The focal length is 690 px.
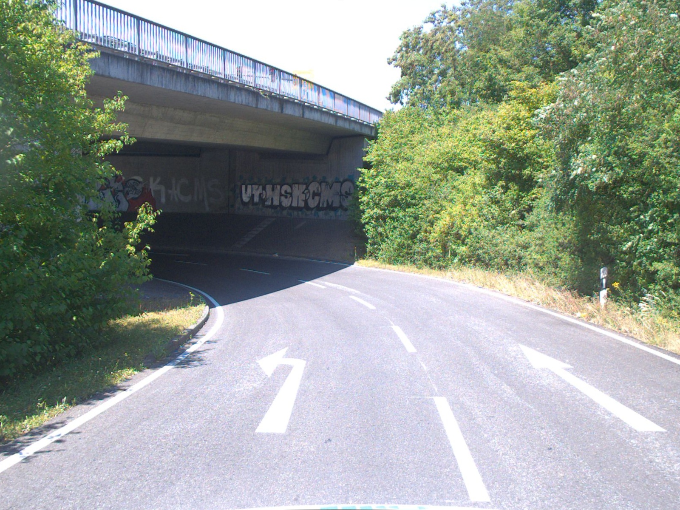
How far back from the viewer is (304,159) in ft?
138

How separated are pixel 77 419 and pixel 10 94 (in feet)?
11.5

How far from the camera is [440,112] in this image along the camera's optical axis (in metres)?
38.1

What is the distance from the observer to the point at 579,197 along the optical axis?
1512 centimetres

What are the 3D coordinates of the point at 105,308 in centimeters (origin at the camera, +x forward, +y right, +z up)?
(985, -337, -74)

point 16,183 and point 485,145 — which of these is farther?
point 485,145

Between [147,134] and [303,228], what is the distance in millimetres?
17329

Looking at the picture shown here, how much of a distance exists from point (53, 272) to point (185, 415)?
126 inches

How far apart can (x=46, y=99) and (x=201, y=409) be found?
462 centimetres

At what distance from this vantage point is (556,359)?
30.8ft

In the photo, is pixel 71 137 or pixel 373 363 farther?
pixel 373 363

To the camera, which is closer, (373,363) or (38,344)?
(38,344)

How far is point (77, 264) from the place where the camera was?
351 inches

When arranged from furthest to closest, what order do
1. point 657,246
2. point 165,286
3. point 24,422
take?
point 165,286
point 657,246
point 24,422

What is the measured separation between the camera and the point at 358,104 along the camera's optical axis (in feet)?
116

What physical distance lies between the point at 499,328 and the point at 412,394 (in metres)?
5.56

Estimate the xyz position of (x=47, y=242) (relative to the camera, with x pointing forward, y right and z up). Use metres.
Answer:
(8.92, -3.80, 0.16)

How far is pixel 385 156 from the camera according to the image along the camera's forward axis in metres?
32.4

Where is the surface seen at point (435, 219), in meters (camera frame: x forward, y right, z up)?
(27.39, 3.83, 1.36)

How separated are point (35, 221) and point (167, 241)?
3486 centimetres

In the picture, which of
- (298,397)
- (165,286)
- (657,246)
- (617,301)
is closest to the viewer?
(298,397)

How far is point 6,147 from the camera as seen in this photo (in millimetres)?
7465

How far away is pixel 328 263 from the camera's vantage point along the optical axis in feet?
102
